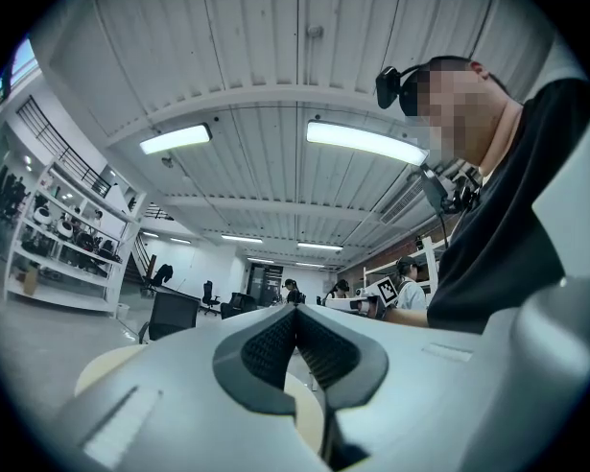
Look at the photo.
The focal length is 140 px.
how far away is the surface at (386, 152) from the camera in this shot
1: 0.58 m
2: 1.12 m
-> 2
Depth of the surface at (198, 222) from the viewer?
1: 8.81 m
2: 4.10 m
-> 2
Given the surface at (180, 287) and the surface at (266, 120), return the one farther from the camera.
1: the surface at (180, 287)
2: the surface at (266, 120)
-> 1
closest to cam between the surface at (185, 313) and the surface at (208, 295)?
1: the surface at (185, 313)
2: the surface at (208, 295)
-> 1
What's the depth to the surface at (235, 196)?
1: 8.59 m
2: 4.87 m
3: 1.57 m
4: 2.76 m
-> 4
